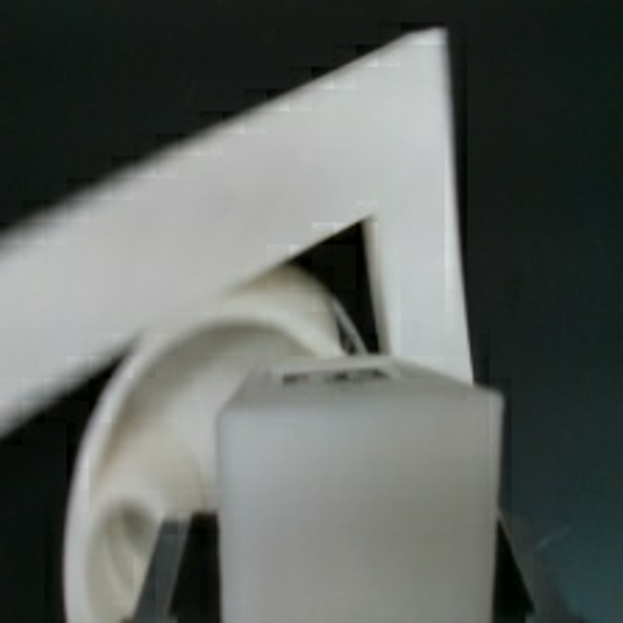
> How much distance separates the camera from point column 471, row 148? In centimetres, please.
13.8
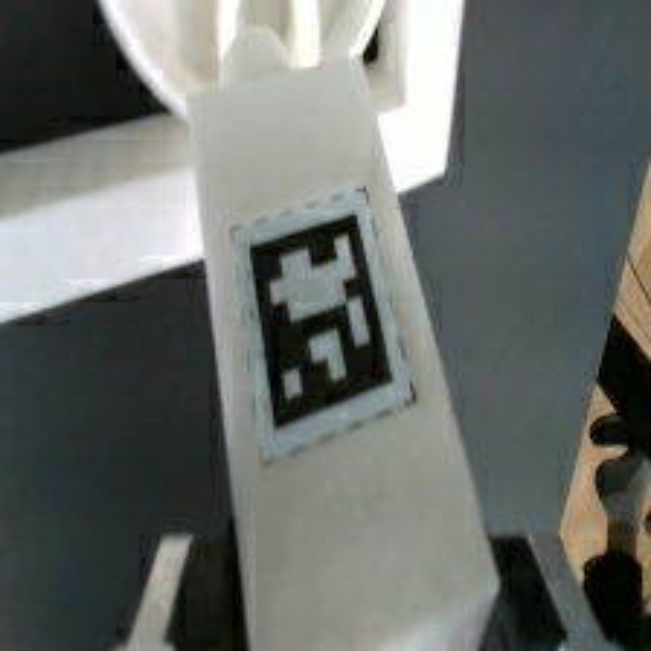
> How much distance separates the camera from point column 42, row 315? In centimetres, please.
18.6
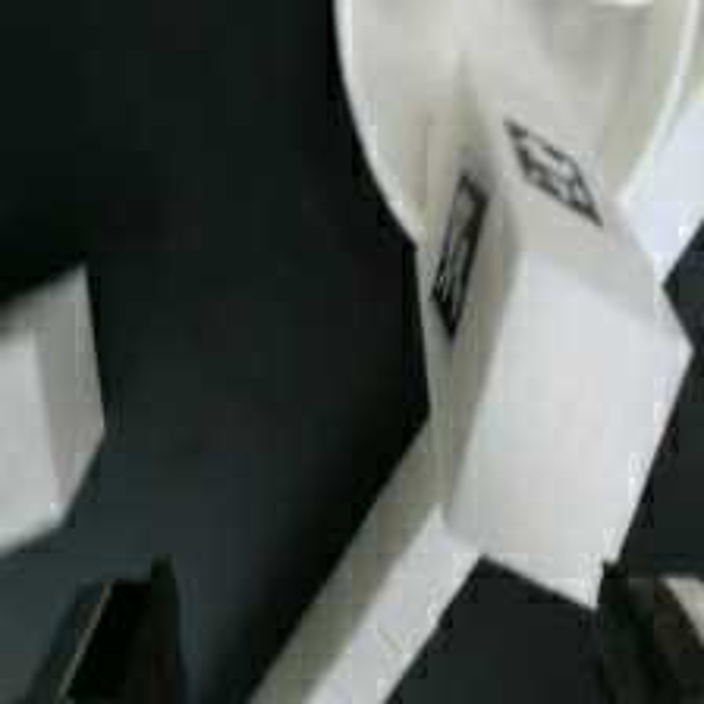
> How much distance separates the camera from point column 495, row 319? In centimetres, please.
9.2
